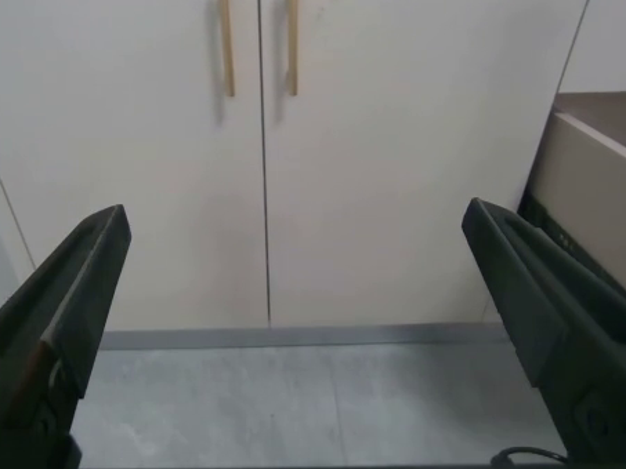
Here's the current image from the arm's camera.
What's the z-distance of the closed cabinet doors at pixel (254, 149) from the camera?
A. 89 millimeters B. 661 millimeters C. 174 millimeters D. 339 millimeters
B
The surface at (427, 149) vs the surface at (453, 279): is the first one nearer the camera?
A. Yes B. No
A
how far away is the surface at (159, 174) from the camera in this shot
A. 116 millimeters B. 370 millimeters C. 207 millimeters D. 662 millimeters
D
How much distance separates the camera from the surface at (264, 206)?
A. 185 millimeters B. 1420 millimeters C. 365 millimeters D. 720 millimeters
D
Can you tell how far the surface at (304, 311) is from the camera?
A. 3763 millimeters B. 1808 millimeters C. 869 millimeters
C
Pick the farther one: the surface at (581, 355) or the surface at (203, 233).
A. the surface at (203, 233) B. the surface at (581, 355)
A
